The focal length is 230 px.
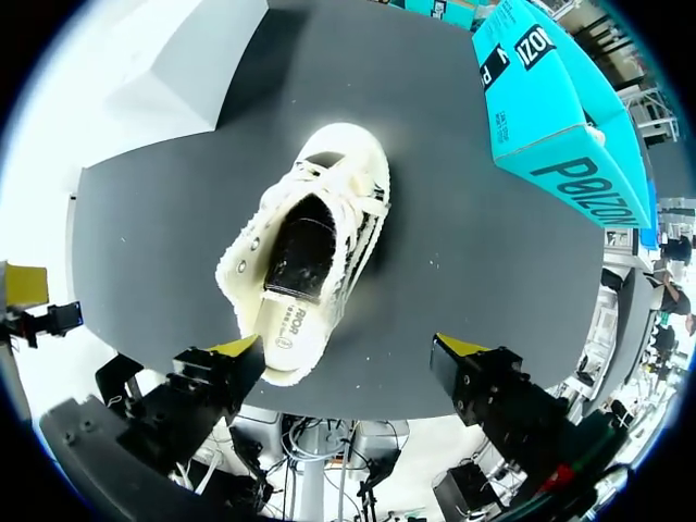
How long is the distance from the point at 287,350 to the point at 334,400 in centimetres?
10.7

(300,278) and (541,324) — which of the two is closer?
(300,278)

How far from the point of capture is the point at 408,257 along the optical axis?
24.2cm

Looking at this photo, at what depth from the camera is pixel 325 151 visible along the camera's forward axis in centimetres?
17.5

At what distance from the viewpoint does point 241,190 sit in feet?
0.737

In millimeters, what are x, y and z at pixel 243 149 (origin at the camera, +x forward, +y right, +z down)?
(220, -123, -126)

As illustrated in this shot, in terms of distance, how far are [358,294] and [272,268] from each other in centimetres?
10.3

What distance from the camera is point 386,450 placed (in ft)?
2.448

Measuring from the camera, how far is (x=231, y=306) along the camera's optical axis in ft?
0.769

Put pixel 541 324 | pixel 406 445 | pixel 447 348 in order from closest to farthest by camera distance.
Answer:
pixel 447 348 → pixel 541 324 → pixel 406 445

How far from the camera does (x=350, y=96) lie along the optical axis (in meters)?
0.223

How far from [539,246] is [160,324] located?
56.1 cm

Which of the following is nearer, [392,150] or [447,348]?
[447,348]

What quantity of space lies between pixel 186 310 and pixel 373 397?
0.263m

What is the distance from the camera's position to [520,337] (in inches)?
10.51

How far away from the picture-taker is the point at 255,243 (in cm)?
15.0

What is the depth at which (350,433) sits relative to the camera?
31.23 inches

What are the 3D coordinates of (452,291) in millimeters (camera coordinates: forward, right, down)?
(250, 120, 38)

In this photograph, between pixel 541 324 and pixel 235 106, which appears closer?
pixel 235 106

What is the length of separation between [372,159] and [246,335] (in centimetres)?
18.7

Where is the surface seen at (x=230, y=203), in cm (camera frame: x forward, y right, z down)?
(22.5, -13.4, -6.2)

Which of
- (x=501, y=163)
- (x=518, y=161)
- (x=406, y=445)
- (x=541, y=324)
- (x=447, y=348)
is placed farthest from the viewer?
(x=406, y=445)

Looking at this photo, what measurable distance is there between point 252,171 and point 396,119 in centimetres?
17.4
